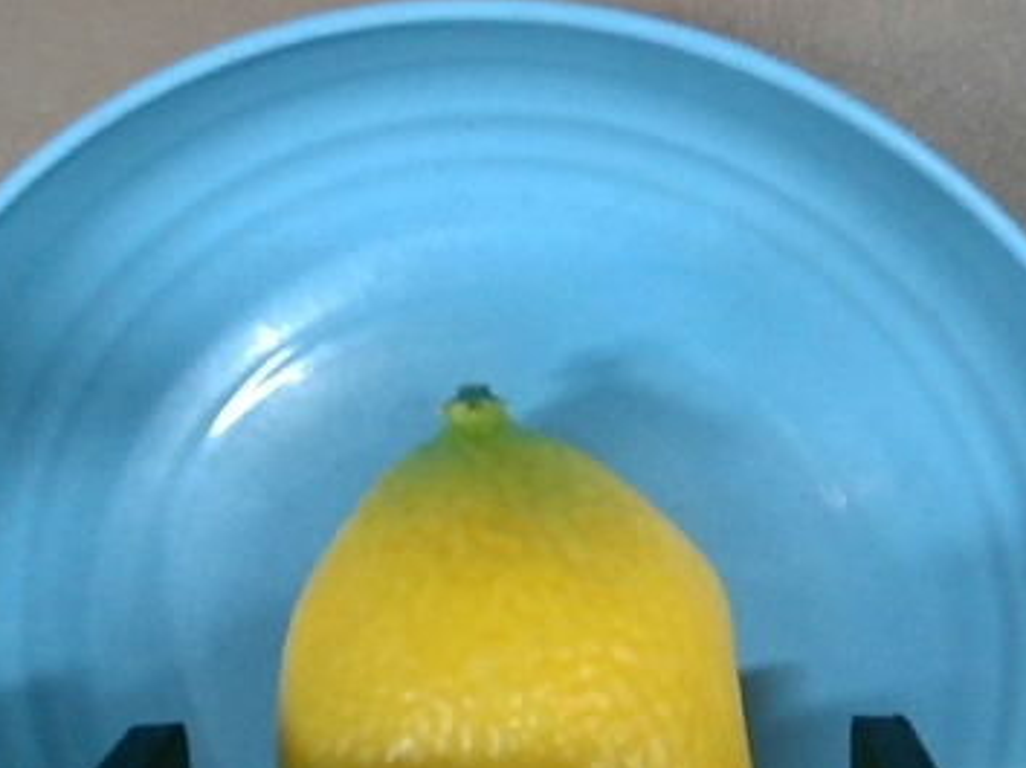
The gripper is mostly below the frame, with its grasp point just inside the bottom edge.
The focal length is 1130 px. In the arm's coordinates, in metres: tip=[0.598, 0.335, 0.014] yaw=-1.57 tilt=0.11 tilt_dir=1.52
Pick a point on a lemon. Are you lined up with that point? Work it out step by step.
Lemon: pixel (526, 743)
Where the gripper would land: (524, 734)
Offset right in the image ≈ 0.008 m
Offset up in the image ≈ 0.021 m
Image right, in the arm's axes = (cos(yaw), sin(yaw)) = (cos(-1.57), sin(-1.57)) = (0.001, -1.000)
Image up, in the arm's axes = (-sin(yaw), cos(yaw)) = (1.000, 0.001)
Move = offset right × image right + offset up × image up = 0.008 × (0.001, -1.000) + 0.021 × (1.000, 0.001) = (0.021, -0.008) m
Target = tip + move = (0.598, 0.335) + (0.021, -0.008) = (0.619, 0.327) m
Length of the move = √(0.021² + (-0.008)²) = 0.022 m
Lined up (within 0.02 m)? 0.022 ≥ 0.02, so no
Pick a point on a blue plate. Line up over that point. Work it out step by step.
Blue plate: pixel (99, 381)
Where the gripper would land: (524, 734)
Offset right in the image ≈ -0.064 m
Offset up in the image ≈ 0.052 m
Image right, in the arm's axes = (cos(yaw), sin(yaw)) = (cos(-1.57), sin(-1.57)) = (0.001, -1.000)
Image up, in the arm's axes = (-sin(yaw), cos(yaw)) = (1.000, 0.001)
Move = offset right × image right + offset up × image up = -0.064 × (0.001, -1.000) + 0.052 × (1.000, 0.001) = (0.052, 0.064) m
Target = tip + move = (0.598, 0.335) + (0.052, 0.064) = (0.650, 0.399) m
Length of the move = √(0.052² + 0.064²) = 0.082 m
Lined up before moving (within 0.02 m)? 0.082 ≥ 0.02, so no
